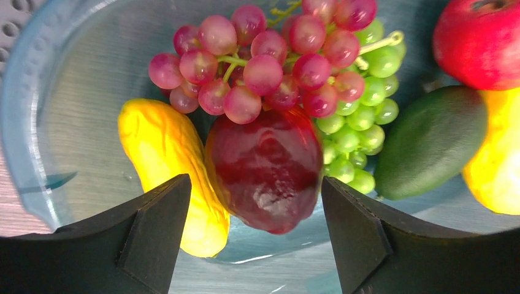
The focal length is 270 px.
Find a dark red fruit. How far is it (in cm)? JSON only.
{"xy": [264, 155], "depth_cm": 13.8}
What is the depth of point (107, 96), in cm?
18.1
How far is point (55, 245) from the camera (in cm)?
5.1
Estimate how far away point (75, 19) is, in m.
0.16
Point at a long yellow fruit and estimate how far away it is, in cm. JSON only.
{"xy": [161, 143], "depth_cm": 15.0}
